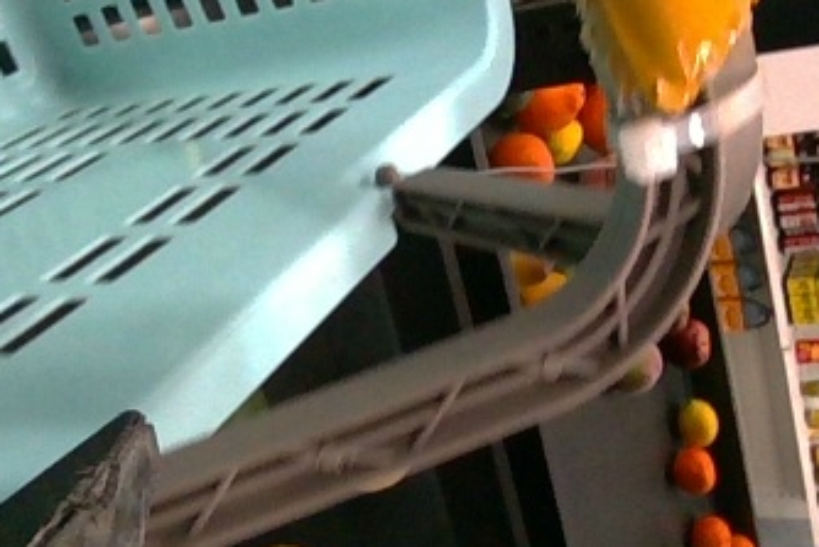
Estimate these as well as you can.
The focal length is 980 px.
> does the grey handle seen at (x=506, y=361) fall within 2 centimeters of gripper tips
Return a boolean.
false
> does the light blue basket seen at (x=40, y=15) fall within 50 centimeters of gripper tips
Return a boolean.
true
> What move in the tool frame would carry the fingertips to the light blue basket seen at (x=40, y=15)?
17.4 centimeters left, 4.6 centimeters down, 30.6 centimeters forward
